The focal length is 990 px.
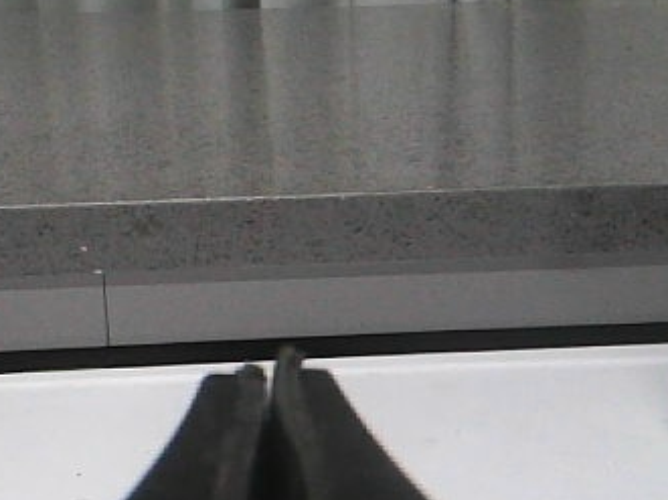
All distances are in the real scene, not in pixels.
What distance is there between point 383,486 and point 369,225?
433mm

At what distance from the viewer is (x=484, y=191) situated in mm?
522

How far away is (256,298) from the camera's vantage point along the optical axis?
0.547 metres

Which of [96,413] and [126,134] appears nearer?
[96,413]

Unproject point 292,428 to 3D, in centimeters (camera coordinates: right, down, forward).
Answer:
(-0.4, 1.9, 10.5)

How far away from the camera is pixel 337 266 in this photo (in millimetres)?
540

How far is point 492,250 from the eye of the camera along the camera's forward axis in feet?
1.761

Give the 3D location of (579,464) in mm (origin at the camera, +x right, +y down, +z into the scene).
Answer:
(111, 97, 467)

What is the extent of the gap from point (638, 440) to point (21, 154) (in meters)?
0.376

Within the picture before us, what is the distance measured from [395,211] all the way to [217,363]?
133 millimetres

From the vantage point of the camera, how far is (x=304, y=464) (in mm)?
95

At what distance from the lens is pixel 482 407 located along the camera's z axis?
51.0 centimetres

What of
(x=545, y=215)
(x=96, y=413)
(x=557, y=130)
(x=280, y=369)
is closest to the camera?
(x=280, y=369)

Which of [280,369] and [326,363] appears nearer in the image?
[280,369]

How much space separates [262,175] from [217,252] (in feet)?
0.178

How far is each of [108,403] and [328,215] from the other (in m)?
0.150

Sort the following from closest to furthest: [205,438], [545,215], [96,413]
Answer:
[205,438]
[96,413]
[545,215]

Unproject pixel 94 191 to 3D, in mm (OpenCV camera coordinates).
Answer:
(-128, -31, 523)

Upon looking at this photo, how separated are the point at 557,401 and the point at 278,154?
0.680 ft

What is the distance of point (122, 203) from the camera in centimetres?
50.6

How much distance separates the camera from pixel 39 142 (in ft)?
2.002

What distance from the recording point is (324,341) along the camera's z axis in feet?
1.856

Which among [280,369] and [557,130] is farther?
[557,130]
